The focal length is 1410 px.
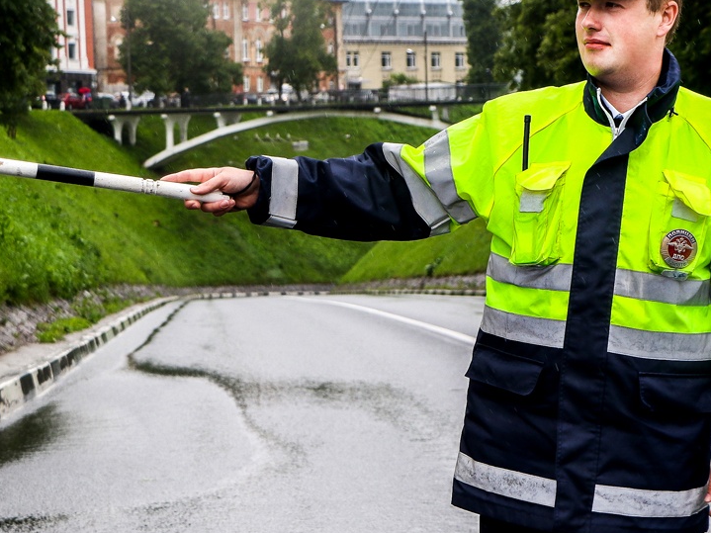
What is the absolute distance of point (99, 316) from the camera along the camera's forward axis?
22440mm

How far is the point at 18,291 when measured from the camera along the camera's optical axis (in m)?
17.6

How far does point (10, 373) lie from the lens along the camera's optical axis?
12.5 m

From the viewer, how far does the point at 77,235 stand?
32.6 meters

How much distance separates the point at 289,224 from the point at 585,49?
31.0 inches

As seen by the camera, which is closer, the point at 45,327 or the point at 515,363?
the point at 515,363

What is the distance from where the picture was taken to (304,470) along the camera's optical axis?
25.8 ft

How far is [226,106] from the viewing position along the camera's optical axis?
7824cm

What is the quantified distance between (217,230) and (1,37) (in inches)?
1127

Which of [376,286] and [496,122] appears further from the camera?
[376,286]

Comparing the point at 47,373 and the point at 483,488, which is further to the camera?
the point at 47,373

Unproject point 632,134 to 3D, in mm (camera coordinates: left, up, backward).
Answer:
(-579, 275, -2907)

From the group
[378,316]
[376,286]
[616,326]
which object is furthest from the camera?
[376,286]

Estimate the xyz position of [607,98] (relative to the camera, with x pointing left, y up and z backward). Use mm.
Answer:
(-549, 366, -3028)

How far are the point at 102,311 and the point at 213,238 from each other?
4839cm

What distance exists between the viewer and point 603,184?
9.49 feet

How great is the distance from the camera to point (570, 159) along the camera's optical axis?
2938mm

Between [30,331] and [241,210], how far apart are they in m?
13.8

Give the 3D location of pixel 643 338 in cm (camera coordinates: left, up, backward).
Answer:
(-58, -15, -283)

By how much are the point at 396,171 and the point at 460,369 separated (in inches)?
386

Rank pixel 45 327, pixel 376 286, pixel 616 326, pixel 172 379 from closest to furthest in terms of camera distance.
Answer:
pixel 616 326, pixel 172 379, pixel 45 327, pixel 376 286

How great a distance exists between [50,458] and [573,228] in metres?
6.27

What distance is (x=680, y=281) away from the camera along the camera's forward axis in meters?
2.87
